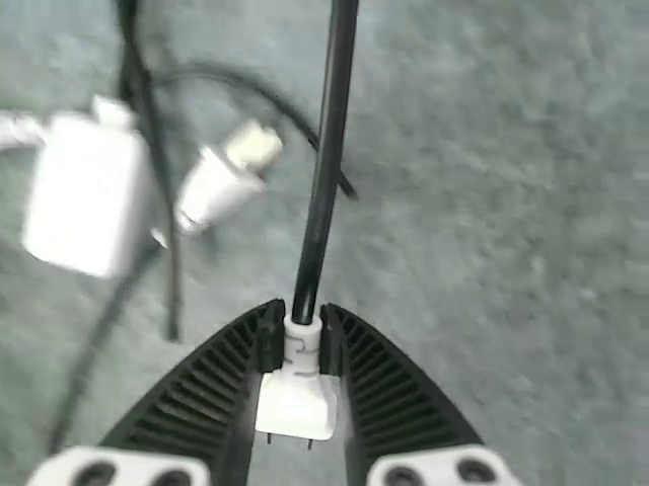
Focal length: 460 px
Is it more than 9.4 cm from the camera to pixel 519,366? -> Yes
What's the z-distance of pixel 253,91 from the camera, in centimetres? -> 15.9 cm
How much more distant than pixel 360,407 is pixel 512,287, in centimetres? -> 7.1 cm
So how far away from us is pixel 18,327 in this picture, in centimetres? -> 17.6 cm
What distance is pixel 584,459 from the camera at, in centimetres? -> 17.1 cm
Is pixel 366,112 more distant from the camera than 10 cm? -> Yes
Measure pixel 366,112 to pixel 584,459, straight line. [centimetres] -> 15.1 cm
